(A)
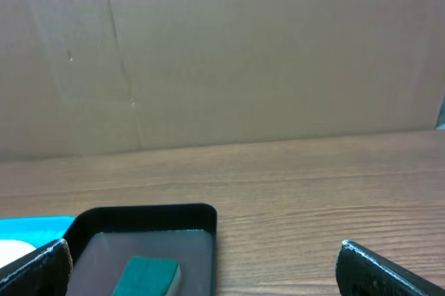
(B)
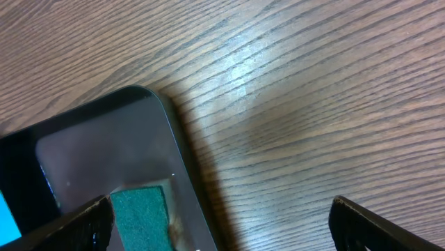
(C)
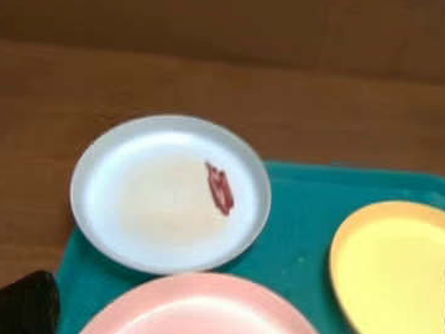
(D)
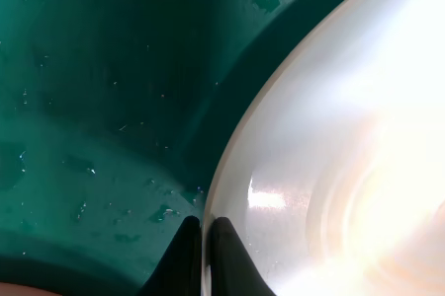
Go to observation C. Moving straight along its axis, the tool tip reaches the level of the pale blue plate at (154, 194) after 0.26 meters.
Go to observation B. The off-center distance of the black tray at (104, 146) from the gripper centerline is 0.12 meters to the left.
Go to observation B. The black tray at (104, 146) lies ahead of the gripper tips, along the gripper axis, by 0.13 meters.
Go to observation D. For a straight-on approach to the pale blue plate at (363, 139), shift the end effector 0.05 meters to the right and 0.02 meters up.
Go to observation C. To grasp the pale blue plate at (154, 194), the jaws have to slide left.
